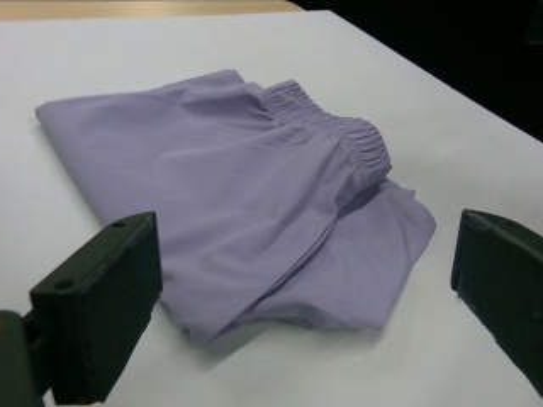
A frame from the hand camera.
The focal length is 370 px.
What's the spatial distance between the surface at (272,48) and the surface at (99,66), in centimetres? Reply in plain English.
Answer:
Around 21.0 centimeters, point to point.
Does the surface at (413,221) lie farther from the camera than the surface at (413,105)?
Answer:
no
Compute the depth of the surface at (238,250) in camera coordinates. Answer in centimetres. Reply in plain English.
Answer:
It's 20.3 centimeters away.
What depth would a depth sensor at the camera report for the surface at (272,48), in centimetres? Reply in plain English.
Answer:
Approximately 45.4 centimeters.
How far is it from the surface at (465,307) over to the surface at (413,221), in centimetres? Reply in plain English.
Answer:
They're about 7.0 centimeters apart.
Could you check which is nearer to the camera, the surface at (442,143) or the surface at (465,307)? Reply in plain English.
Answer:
It looks like the surface at (465,307) is nearer.
